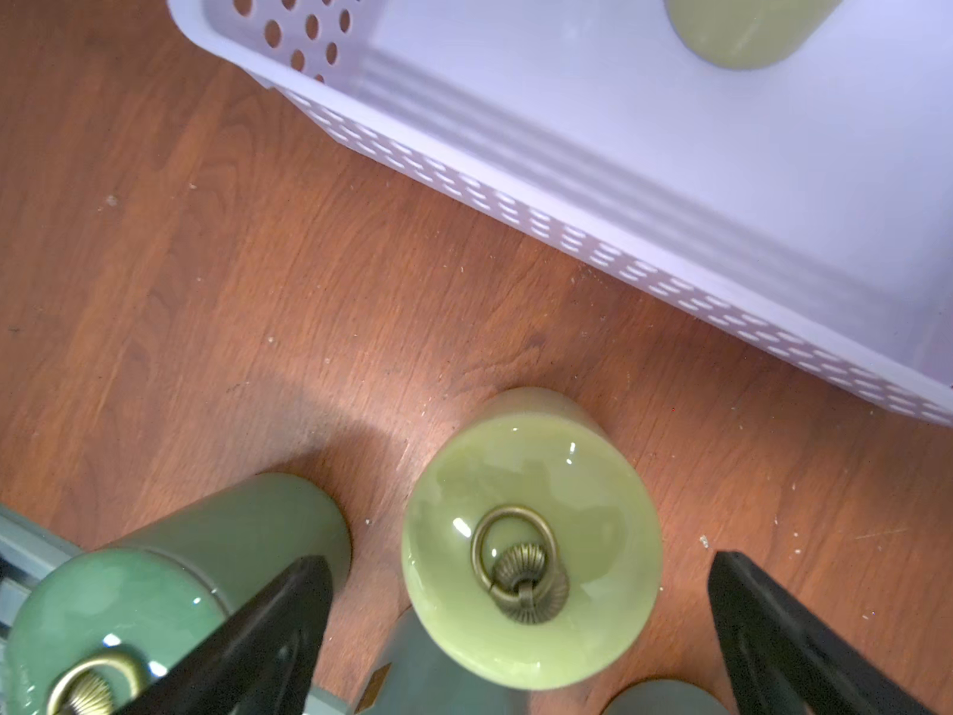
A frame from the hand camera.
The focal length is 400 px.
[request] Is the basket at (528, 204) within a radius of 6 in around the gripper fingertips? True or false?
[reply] True
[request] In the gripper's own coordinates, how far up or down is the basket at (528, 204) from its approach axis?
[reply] 0.071 m up
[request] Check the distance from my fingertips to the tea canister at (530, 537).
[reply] Around 0.017 m
